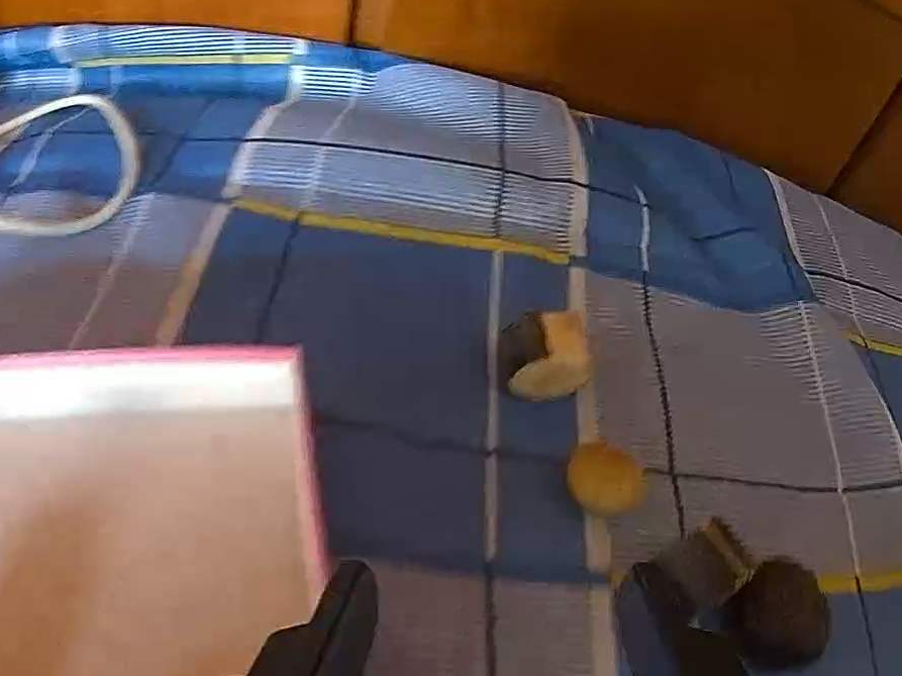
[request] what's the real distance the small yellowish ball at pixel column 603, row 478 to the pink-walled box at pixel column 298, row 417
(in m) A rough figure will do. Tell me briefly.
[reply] I get 0.11 m.
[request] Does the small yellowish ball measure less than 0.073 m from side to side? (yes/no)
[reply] yes
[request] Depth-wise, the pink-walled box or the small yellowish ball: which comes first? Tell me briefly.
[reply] The pink-walled box is closest.
